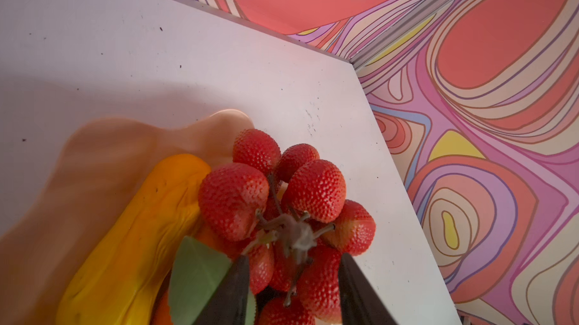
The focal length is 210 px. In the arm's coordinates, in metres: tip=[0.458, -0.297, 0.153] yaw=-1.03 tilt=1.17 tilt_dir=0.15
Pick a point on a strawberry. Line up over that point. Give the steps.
Strawberry: pixel (233, 194)
Going straight down, the gripper lands at: (179, 280)
Gap right in the image ≈ -0.019 m (measured parallel to the ground, though from here the point appears right of the landing spot)
Gap up in the image ≈ 0.034 m
Image right, in the arm's axes = (cos(yaw), sin(yaw)) = (cos(-1.03), sin(-1.03)) = (0.515, -0.857)
Image up, in the arm's axes = (-sin(yaw), cos(yaw)) = (0.857, 0.515)
Move = gap right * image right + gap up * image up = -0.019 * (0.515, -0.857) + 0.034 * (0.857, 0.515) = (0.019, 0.034) m
Target = tip + move = (0.458, -0.297) + (0.019, 0.034) = (0.477, -0.263) m
Length of the move = sqrt(0.019^2 + 0.034^2) = 0.039 m
Lined up to begin with (within 0.02 m)? 0.039 >= 0.02, so no
